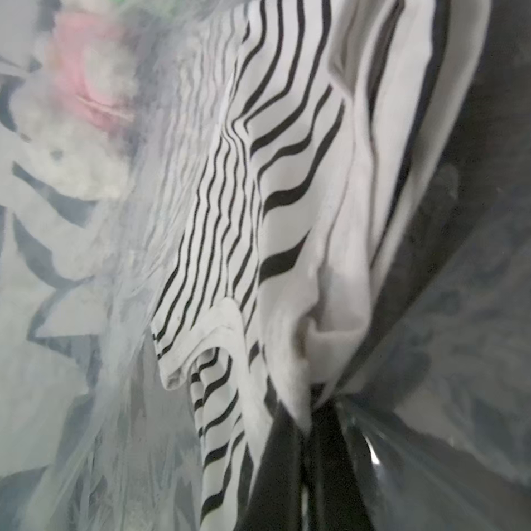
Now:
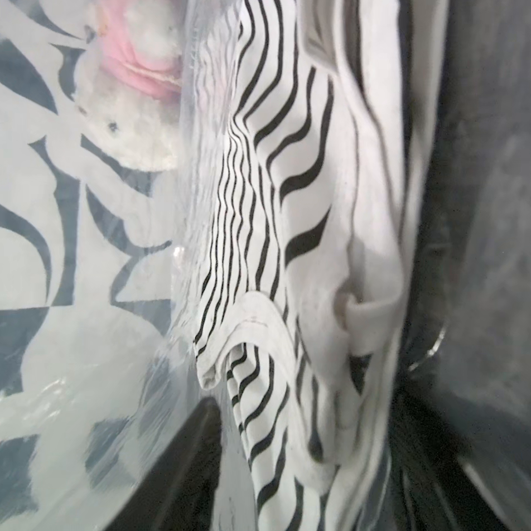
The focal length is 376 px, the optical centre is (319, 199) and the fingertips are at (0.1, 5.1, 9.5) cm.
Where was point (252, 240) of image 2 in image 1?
[237, 246]
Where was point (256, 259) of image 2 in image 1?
[237, 266]
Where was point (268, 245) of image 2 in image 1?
[250, 255]
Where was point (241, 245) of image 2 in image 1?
[226, 248]
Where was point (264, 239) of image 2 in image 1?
[247, 248]
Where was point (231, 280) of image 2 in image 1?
[209, 282]
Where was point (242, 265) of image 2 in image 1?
[222, 269]
